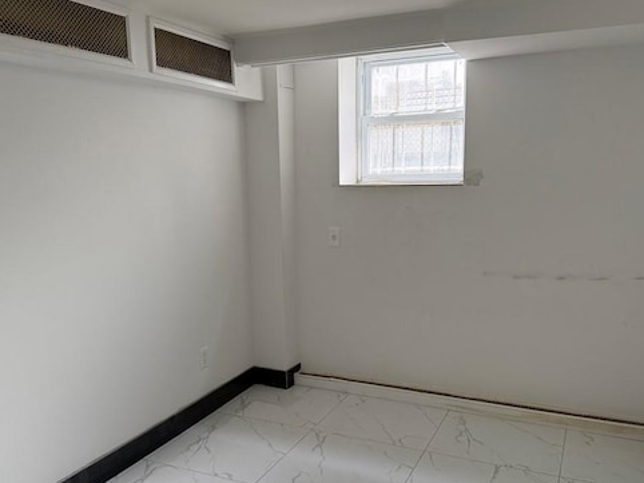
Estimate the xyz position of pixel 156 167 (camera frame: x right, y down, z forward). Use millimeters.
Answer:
(-830, -368, 2875)

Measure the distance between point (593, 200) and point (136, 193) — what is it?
90.0 inches

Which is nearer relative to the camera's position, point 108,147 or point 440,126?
point 108,147

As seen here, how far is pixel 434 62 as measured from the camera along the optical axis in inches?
133

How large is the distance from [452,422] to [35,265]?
2301 millimetres

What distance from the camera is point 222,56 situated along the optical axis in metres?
3.10

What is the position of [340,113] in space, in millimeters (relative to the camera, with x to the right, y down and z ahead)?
(106, -769, 3489)

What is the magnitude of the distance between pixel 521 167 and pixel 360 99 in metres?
1.09

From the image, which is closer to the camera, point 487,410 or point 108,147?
point 108,147

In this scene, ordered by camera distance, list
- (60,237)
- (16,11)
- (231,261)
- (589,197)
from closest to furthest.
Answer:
1. (16,11)
2. (60,237)
3. (589,197)
4. (231,261)

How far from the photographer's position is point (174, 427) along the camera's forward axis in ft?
9.94

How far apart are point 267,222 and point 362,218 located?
1.96 feet

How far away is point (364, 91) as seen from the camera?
11.8 ft

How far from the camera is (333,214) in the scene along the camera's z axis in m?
3.60

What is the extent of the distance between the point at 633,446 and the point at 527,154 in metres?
1.57

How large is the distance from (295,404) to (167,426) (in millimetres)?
829

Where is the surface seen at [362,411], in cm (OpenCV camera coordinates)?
(24, 101, 339)

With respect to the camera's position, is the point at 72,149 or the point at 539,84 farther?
the point at 539,84

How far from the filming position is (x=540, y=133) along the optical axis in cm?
304

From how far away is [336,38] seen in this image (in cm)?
292

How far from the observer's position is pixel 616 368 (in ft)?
9.92

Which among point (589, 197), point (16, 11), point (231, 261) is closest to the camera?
point (16, 11)

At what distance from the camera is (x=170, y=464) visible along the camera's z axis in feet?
9.04
